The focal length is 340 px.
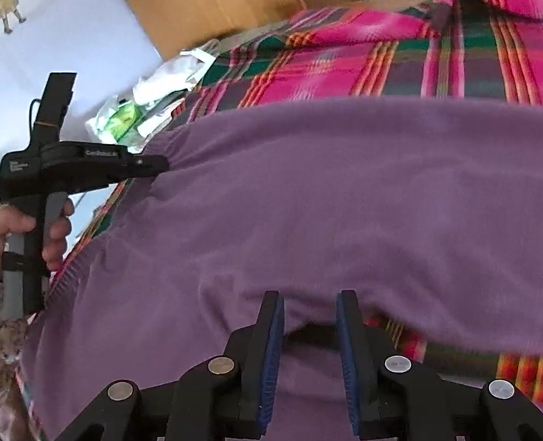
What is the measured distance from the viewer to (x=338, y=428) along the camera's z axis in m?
0.127

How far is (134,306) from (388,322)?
17.6cm

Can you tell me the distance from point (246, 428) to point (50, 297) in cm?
31.1

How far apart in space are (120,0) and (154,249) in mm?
1491

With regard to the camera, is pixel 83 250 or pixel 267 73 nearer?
pixel 83 250

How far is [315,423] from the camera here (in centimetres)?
13.2

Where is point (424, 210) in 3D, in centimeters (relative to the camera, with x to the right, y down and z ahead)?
(8.5, -0.6, 17.3)

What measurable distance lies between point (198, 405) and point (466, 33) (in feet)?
1.312

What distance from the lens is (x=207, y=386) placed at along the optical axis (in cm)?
7.1

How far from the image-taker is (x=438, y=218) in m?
0.166

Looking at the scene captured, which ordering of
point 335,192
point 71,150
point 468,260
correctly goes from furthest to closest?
point 71,150
point 335,192
point 468,260

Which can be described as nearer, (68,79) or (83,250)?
(68,79)

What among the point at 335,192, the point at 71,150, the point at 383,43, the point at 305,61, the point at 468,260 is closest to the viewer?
the point at 468,260

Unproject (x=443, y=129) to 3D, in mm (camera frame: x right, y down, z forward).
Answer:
(115, -62, 199)

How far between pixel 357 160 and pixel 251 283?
11.1 centimetres

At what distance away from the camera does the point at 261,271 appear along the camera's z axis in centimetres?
18.9

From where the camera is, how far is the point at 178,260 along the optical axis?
0.233 meters

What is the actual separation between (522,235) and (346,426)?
0.127 m

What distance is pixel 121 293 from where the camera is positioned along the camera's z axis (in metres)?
0.245

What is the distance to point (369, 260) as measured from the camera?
0.167 meters

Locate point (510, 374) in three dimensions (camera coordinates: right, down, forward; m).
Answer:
(0.103, 0.070, 0.110)

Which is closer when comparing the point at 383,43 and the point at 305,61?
the point at 383,43

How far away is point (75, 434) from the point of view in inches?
2.08
